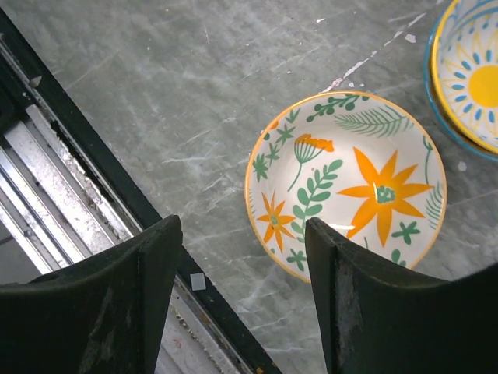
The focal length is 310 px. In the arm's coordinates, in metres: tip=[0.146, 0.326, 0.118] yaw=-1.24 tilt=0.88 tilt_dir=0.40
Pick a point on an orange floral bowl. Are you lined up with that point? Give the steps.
Orange floral bowl: at (345, 159)
Going straight down, the gripper lands at: (255, 211)
Gap right in the image ≈ 0.063 m
Gap up in the image ≈ 0.036 m
Image right, in the arm's axes = (cos(yaw), sin(yaw)) = (cos(-1.24), sin(-1.24)) = (0.325, -0.946)
Image up, in the arm's axes = (-sin(yaw), cos(yaw)) = (0.946, 0.325)
Move = gap right × image right + gap up × image up = 0.063 × (0.325, -0.946) + 0.036 × (0.946, 0.325) = (0.055, -0.048) m
Goal = tip + move = (0.146, 0.326) + (0.055, -0.048) = (0.201, 0.278) m
Distance to move = √(0.055² + (-0.048)²) = 0.073 m
Lined up (within 0.02 m)? 0.073 ≥ 0.02, so no
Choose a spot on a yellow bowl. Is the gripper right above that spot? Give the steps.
Yellow bowl: at (464, 56)
Going straight down, the gripper lands at: (255, 211)
Gap right in the image ≈ 0.149 m
Gap up in the image ≈ 0.111 m
Image right, in the arm's axes = (cos(yaw), sin(yaw)) = (cos(-1.24), sin(-1.24)) = (0.325, -0.946)
Image up, in the arm's axes = (-sin(yaw), cos(yaw)) = (0.946, 0.325)
Move = gap right × image right + gap up × image up = 0.149 × (0.325, -0.946) + 0.111 × (0.946, 0.325) = (0.153, -0.105) m
Goal = tip + move = (0.146, 0.326) + (0.153, -0.105) = (0.299, 0.221) m
Distance to move = √(0.153² + (-0.105)²) = 0.186 m
Lined up (within 0.02 m)? 0.186 ≥ 0.02, so no
